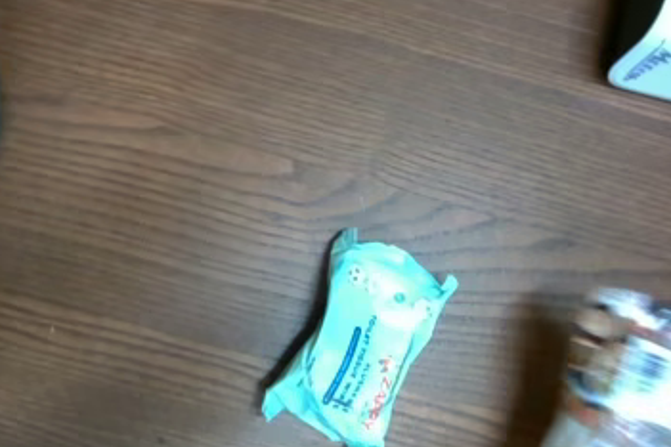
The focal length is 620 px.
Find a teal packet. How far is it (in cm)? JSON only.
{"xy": [335, 388], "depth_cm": 35.4}
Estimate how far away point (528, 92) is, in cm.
40.0
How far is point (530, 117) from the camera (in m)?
0.399
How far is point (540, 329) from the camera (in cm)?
39.5
